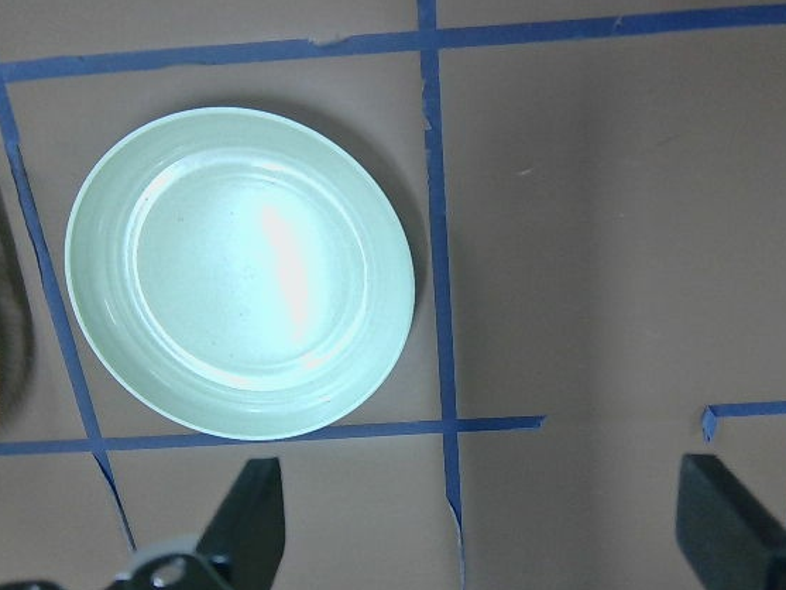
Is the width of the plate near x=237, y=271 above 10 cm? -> Yes
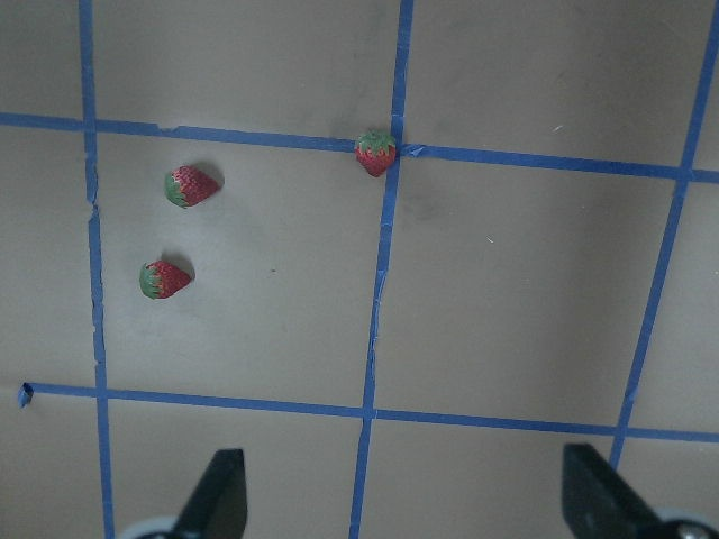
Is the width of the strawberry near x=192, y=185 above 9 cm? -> No
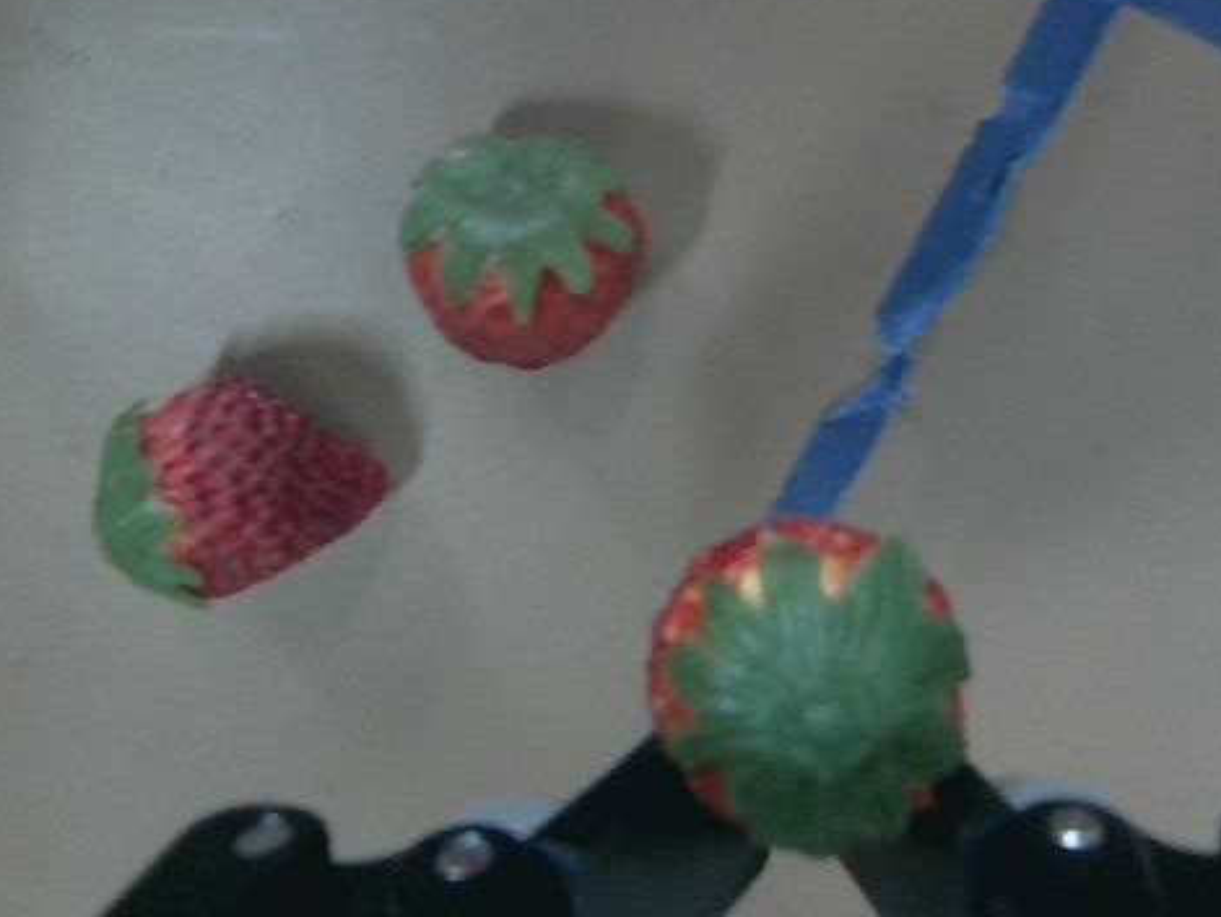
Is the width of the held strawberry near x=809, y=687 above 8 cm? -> No
